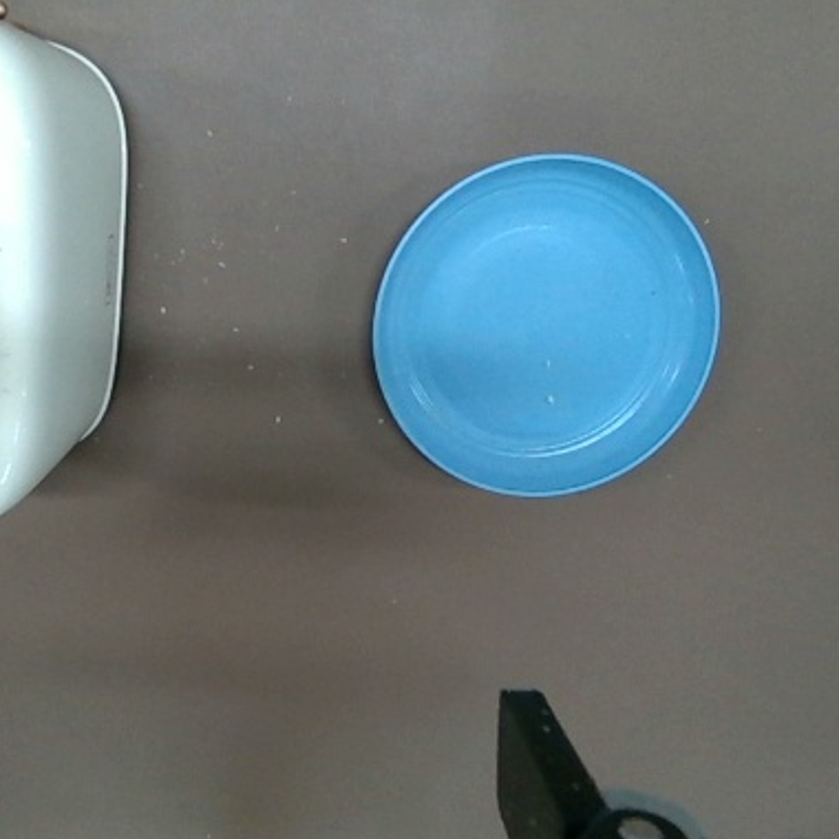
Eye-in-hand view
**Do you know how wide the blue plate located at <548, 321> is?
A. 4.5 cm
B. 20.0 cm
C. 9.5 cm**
B

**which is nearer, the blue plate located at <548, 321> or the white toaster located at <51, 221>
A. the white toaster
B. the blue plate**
A

